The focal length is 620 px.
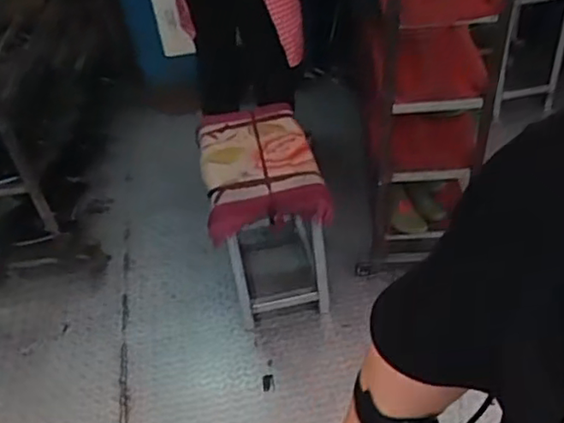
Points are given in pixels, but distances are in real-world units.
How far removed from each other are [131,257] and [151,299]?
10.30 inches

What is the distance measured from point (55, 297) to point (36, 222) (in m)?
0.264

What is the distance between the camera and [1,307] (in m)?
2.035

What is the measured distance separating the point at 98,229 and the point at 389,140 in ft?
3.919

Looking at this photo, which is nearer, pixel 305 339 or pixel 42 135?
pixel 305 339

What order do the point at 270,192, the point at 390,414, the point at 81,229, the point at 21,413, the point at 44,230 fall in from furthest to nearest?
the point at 81,229 → the point at 44,230 → the point at 21,413 → the point at 270,192 → the point at 390,414

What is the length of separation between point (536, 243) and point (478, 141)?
151.0 centimetres

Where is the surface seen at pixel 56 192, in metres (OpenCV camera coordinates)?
(-0.850, -0.073, 2.332)

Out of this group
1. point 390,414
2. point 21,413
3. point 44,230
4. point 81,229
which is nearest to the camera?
point 390,414

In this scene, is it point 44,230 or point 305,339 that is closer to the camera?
point 305,339

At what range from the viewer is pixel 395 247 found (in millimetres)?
1945

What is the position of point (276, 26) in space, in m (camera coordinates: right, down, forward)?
(-0.021, -0.646, 2.183)

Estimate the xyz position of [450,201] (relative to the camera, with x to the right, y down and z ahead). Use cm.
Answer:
(51.2, -3.0, 190.6)

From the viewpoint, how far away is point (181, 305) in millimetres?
2031

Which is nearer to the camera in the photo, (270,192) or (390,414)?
(390,414)

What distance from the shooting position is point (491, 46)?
5.313 feet

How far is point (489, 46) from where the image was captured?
161.3 centimetres

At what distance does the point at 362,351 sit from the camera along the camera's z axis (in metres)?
1.761

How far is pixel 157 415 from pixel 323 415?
452mm

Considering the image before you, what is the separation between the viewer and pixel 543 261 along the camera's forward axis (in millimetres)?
279

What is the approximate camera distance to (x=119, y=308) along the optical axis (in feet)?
6.669

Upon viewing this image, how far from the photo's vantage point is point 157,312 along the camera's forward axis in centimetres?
200.8

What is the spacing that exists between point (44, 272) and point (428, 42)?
142.0 cm
